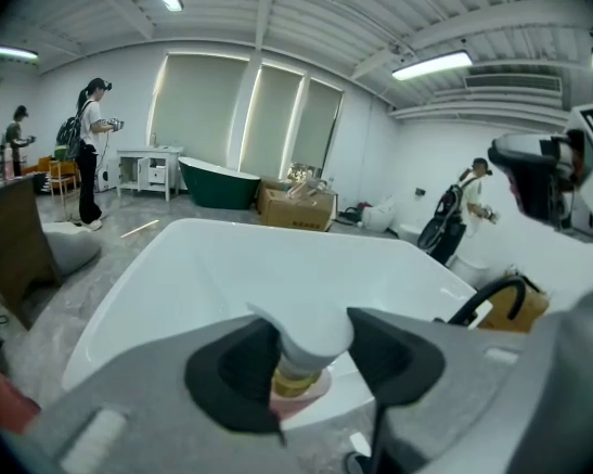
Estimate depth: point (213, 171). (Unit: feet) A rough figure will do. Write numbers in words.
Eight feet
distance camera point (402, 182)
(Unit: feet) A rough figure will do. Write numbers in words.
Twelve feet
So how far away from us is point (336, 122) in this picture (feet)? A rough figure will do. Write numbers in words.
Eleven feet
